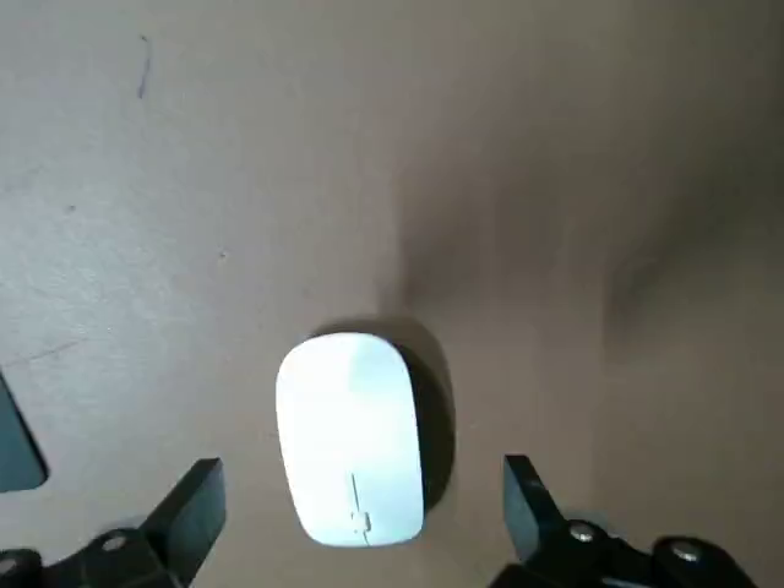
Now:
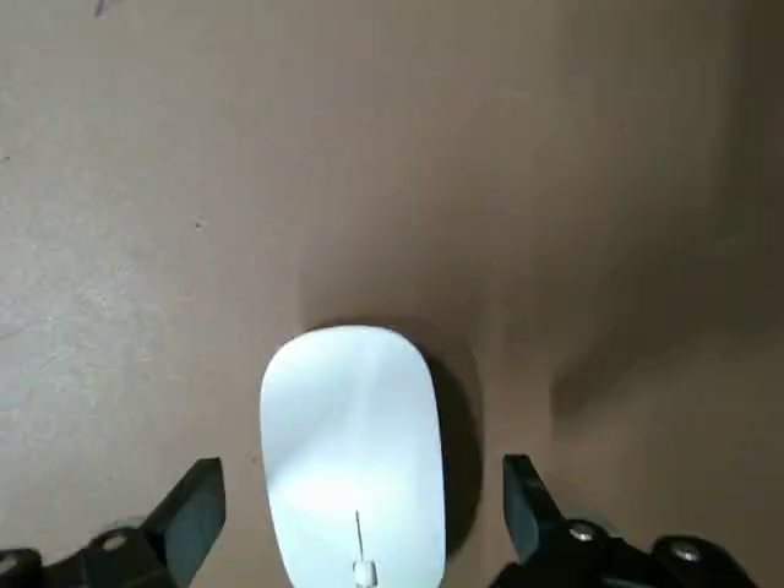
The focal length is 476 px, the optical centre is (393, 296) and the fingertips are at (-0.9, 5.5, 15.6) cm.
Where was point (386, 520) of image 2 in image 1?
[376, 483]
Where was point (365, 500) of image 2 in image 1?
[359, 467]
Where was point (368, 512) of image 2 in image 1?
[362, 476]
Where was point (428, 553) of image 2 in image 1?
[409, 509]
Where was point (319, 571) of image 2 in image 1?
[324, 519]
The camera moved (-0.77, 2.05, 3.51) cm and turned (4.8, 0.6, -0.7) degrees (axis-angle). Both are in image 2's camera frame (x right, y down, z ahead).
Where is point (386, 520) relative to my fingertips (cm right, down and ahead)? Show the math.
In image 1: (376, 483)
Lens distortion: small
Corrected for the turn = (376, 483) rotated by (-4.8, -0.6, 0.7) degrees = (368, 531)
Disparity in x = 368 − 386 = -18 px
Pixels from centre = 368 − 393 = -25 px
Depth = (focal length × move right − pixels from centre × move ahead) / disparity = (476 × (-0.77) − (-25) × 3.51) / (-18) = (-366.52 − (-87.75)) / (-18) = -278.77 / (-18) = 15.5 cm
Right of the camera = (x − centre x) × depth / focal length = (386 − 393) × 15.5 / 476 = -0.2 cm
Down from the camera = (y − centre y) × depth / focal length = (520 − 296) × 15.5 / 476 = 7.3 cm
Offset = (right, down, depth) − fingertips = (-0.2, 7.3, 15.5) − (-0.9, 5.5, 15.6) = (0.7, 1.8, -0.1) cm
Would closing now pinch that exact spot? no
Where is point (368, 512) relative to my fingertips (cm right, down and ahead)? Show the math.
In image 1: (362, 476)
Lens distortion: small
Corrected for the turn = (362, 476) rotated by (-4.8, -0.6, 0.7) degrees = (353, 523)
Disparity in x = 353 − 368 = -15 px
Pixels from centre = 353 − 393 = -40 px
Depth = (focal length × move right − pixels from centre × move ahead) / disparity = (476 × (-0.77) − (-40) × 3.51) / (-15) = (-366.52 − (-140.4)) / (-15) = -226.12 / (-15) = 15.1 cm
Right of the camera = (x − centre x) × depth / focal length = (368 − 393) × 15.1 / 476 = -0.8 cm
Down from the camera = (y − centre y) × depth / focal length = (512 − 296) × 15.1 / 476 = 6.9 cm
Offset = (right, down, depth) − fingertips = (-0.8, 6.9, 15.1) − (-0.9, 5.5, 15.6) = (0.1, 1.4, -0.5) cm
Would closing now pinch that exact spot? maybe
